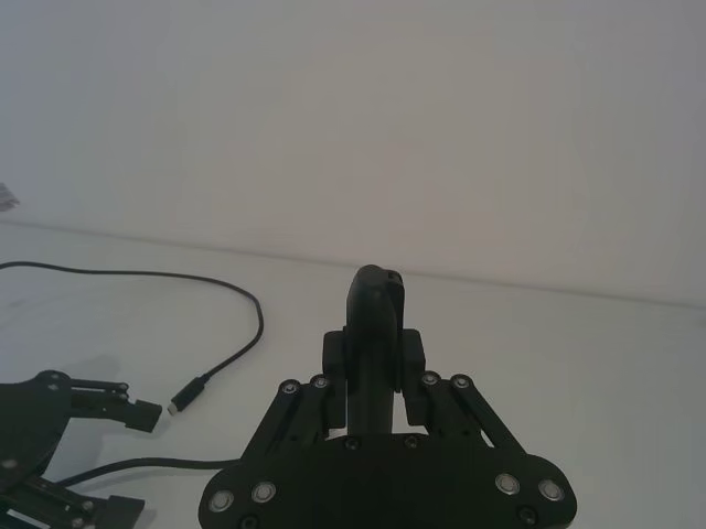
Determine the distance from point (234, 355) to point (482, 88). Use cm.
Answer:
about 37 cm
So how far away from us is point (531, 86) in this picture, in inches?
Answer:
about 18 in
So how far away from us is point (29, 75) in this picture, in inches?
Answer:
about 23 in
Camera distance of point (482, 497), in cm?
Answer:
about 10 cm
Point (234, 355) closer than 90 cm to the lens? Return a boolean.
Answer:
true
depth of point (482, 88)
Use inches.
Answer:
about 18 in
